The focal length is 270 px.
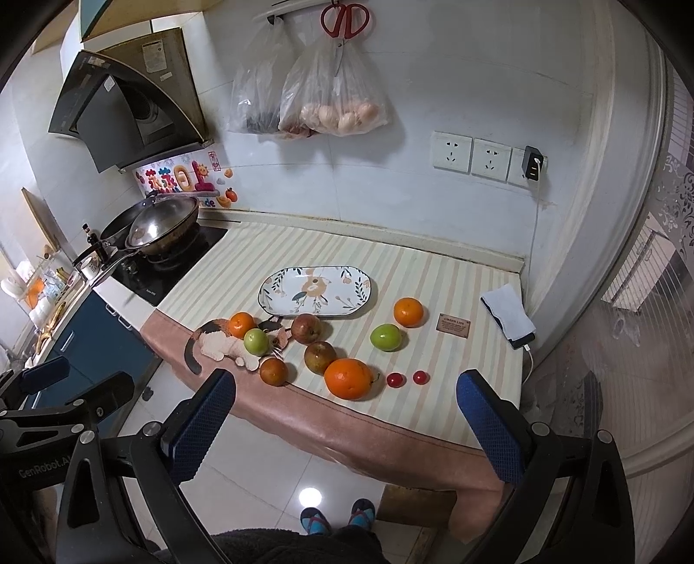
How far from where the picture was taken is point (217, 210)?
3.258 ft

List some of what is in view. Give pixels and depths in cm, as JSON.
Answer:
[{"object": "oval floral plate", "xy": [317, 290], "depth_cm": 67.1}]

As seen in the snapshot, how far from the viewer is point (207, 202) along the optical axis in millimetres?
988

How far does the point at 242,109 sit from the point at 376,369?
652 mm

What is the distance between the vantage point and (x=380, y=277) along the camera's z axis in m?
0.689

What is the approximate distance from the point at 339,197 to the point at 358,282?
0.875ft

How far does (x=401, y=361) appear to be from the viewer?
0.523m

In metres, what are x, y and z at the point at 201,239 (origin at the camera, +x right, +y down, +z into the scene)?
(-0.563, -0.215, 0.925)

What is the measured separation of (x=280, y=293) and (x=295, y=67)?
552 mm

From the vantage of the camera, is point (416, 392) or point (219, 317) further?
point (219, 317)

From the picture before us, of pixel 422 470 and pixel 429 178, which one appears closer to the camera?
pixel 422 470

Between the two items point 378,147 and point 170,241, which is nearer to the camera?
point 378,147

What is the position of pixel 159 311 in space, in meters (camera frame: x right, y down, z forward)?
(-0.582, 0.052, 0.692)

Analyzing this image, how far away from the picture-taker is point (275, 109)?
489mm

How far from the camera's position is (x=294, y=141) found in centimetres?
64.9

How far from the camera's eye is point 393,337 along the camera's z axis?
0.515 meters

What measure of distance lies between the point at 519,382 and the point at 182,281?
98.6 cm

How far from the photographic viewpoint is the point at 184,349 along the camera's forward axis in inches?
23.13
